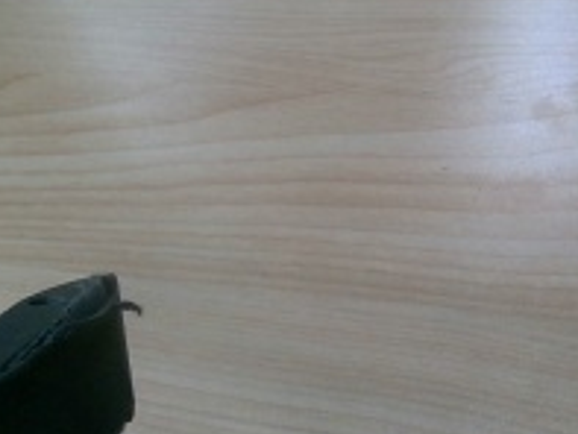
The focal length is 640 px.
How much farther away does the spot at pixel (24, 30) sit than the spot at pixel (192, 101)? (Unit: cm) Return JSON. Answer: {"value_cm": 5}
Given the spot at pixel (247, 300) and the spot at pixel (247, 168), return the one closer to the camera. Return JSON. Answer: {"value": "spot at pixel (247, 300)"}
The spot at pixel (488, 359) or the spot at pixel (359, 139), which one's closer? Return JSON. Answer: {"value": "spot at pixel (488, 359)"}
Find the depth of the spot at pixel (48, 224). (Unit: cm) Return JSON. Answer: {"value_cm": 19}
